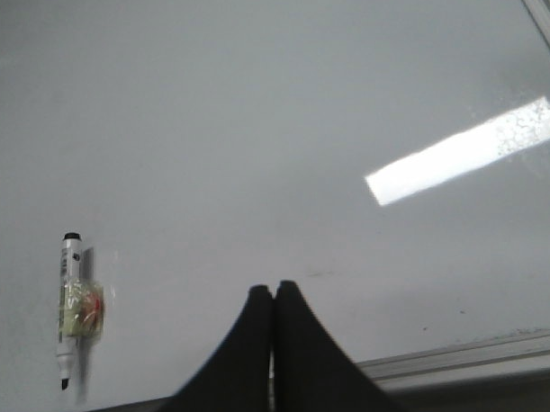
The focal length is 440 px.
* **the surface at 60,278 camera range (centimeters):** 42.9
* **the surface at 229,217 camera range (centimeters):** 36.0
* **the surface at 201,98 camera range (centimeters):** 42.4
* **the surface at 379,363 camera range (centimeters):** 27.0
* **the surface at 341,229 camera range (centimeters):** 30.9
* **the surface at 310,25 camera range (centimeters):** 38.5
